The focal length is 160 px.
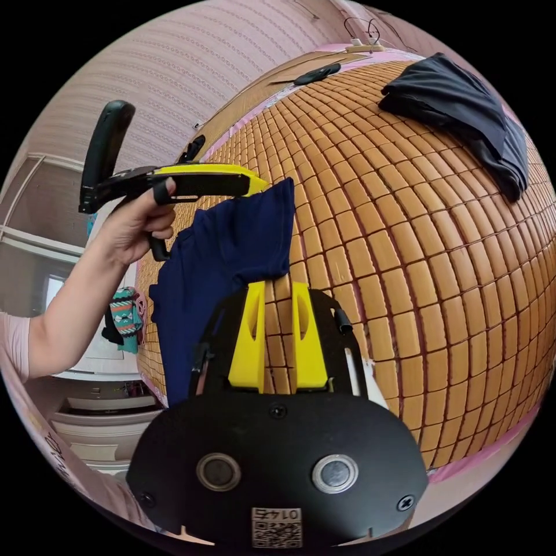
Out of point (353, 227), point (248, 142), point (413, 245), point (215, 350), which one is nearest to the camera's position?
point (215, 350)

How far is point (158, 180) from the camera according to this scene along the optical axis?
121 millimetres

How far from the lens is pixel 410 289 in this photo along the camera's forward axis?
0.112m

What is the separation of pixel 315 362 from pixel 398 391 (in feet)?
0.374

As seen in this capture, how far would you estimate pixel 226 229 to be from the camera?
0.861ft

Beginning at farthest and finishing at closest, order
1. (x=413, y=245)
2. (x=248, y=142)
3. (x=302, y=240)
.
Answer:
1. (x=248, y=142)
2. (x=302, y=240)
3. (x=413, y=245)

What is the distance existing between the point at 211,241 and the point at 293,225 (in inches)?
7.22

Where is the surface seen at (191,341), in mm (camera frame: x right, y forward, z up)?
(-189, 305, -123)

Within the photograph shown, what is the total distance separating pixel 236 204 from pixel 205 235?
4.18 inches

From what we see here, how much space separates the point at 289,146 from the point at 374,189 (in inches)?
7.46

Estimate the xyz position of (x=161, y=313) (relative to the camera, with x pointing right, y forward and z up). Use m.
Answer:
(-0.368, 0.422, -0.091)

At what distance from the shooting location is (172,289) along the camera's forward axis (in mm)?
389

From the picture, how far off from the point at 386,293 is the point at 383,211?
0.272ft

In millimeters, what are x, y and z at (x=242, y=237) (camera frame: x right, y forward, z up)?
(-57, 243, 71)

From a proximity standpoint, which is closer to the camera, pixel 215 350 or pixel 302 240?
pixel 215 350

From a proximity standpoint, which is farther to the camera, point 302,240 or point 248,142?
point 248,142

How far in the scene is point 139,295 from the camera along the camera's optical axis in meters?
0.656

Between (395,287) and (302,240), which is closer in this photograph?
(395,287)

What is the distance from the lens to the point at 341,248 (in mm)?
155

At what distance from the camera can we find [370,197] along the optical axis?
143 mm

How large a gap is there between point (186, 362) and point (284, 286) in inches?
12.23

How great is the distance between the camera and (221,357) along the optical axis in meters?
0.067

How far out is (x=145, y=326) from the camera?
60.7cm
